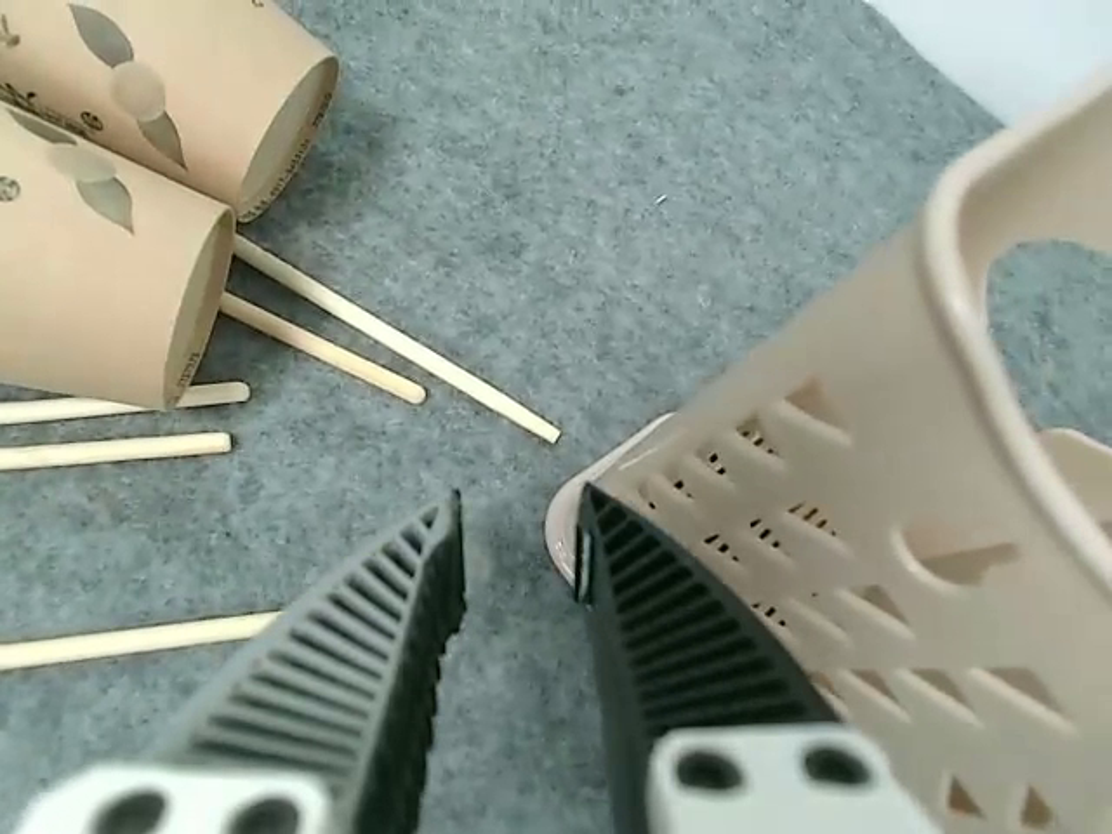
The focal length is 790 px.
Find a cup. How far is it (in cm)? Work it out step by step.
Pixel: (113, 252)
Edges: (80, 394), (120, 158)
Apparent span = √((120 − 80)² + (394 − 158)²) = 239 px
Physical span ≈ 4.8 cm
Distance = focal length × physical span / apparent span = 790 × 4.8 / 239 = 15.9 cm
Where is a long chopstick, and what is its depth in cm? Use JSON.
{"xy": [249, 252], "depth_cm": 19.6}
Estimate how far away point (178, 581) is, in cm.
18.0
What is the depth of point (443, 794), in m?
0.189
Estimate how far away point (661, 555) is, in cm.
11.5
